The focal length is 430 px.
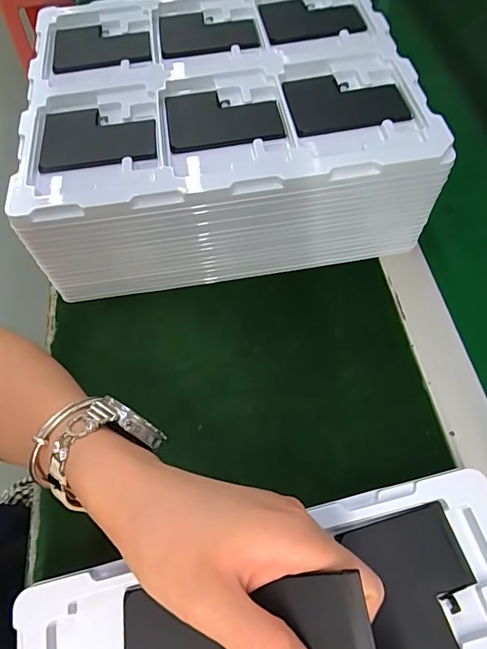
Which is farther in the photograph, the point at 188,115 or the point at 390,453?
the point at 188,115

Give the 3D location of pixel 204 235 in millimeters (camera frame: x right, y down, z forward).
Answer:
(-30, -69, 336)

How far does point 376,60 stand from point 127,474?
1.234 feet

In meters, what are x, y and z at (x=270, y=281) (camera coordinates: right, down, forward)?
(0.024, -0.039, 0.389)

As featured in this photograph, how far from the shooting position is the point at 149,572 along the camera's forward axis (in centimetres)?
17.9

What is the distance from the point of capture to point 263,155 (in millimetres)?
324

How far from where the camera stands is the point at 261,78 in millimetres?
365

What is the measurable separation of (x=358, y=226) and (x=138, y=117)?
0.666ft

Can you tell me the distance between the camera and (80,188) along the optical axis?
31.3 cm

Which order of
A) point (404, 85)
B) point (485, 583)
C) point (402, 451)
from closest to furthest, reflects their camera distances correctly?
point (485, 583) < point (402, 451) < point (404, 85)

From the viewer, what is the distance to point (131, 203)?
30.1 cm

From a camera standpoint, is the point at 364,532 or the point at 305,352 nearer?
the point at 364,532

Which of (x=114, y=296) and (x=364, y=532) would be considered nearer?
(x=364, y=532)

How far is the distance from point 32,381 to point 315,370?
0.21 m

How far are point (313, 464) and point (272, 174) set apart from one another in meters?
0.21

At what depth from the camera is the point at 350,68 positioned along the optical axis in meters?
0.37

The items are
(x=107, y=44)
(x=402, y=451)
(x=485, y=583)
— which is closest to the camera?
(x=485, y=583)

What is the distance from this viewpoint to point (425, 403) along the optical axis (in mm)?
328

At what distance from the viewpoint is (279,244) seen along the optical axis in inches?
14.11

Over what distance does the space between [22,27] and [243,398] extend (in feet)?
5.93

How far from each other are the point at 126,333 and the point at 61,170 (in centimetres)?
13.7

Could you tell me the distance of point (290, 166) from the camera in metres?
0.31

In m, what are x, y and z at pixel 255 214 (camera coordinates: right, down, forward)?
(0.009, -0.083, 0.323)
